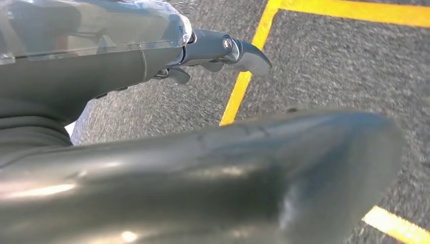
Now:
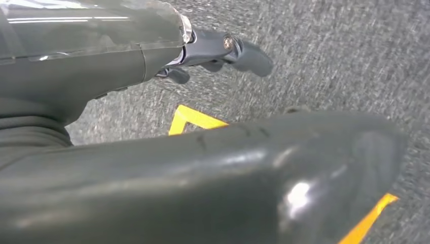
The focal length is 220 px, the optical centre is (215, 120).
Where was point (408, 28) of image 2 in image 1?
out of view
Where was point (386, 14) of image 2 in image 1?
out of view
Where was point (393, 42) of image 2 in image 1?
out of view
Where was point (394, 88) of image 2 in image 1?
out of view
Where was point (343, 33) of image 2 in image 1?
out of view
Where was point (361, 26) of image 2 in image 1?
out of view
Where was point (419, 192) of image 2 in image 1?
out of view
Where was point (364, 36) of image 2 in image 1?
out of view
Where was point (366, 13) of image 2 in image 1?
out of view
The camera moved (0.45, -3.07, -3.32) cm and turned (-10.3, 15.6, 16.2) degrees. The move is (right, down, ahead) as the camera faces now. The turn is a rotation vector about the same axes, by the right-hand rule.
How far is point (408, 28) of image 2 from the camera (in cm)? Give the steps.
In image 1: out of view, so can't triangulate
Depth: about 35.2 cm
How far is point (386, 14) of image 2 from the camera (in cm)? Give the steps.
In image 1: out of view, so can't triangulate
Depth: about 35.6 cm
